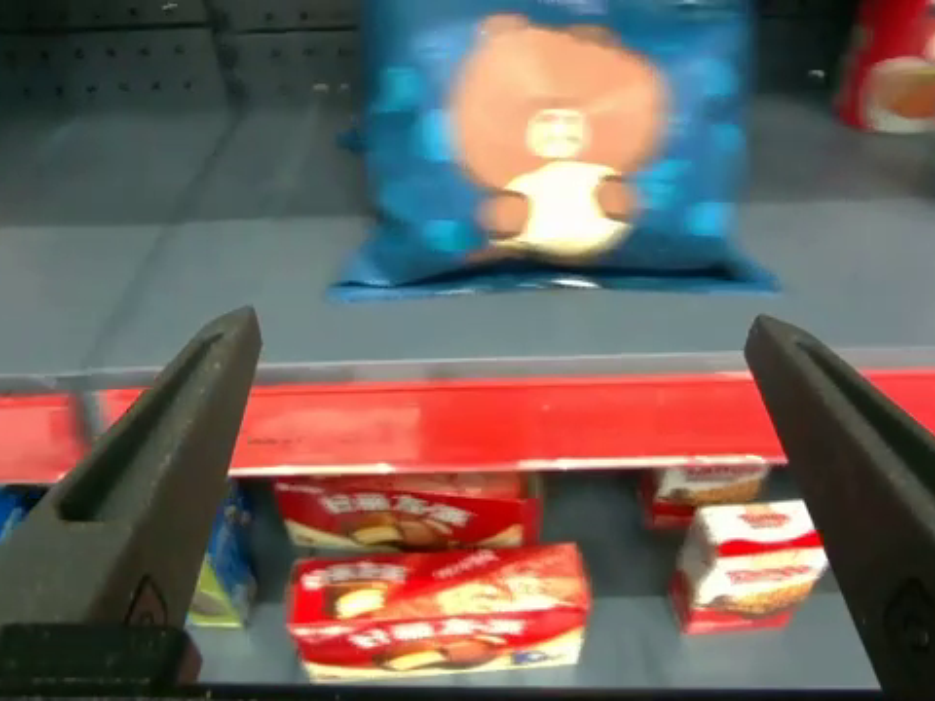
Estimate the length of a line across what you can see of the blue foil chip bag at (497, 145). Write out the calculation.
Actual size ≈ 18.5 cm
Edges: (361, 149), (745, 140)
Size in pixels = sqrt((745 - 361)^2 + (149 - 140)^2) = 384 px
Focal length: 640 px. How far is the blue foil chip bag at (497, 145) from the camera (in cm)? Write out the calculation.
Distance = focal length * actual size / size in pixels = 640 * 18.5 / 384 = 30.8 cm
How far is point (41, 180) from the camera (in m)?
0.409
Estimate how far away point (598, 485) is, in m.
0.697
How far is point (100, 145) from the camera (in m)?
0.444
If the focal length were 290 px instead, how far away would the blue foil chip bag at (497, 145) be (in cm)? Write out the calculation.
Distance = focal length * actual size / size in pixels = 290 * 18.5 / 384 = 14.0 cm
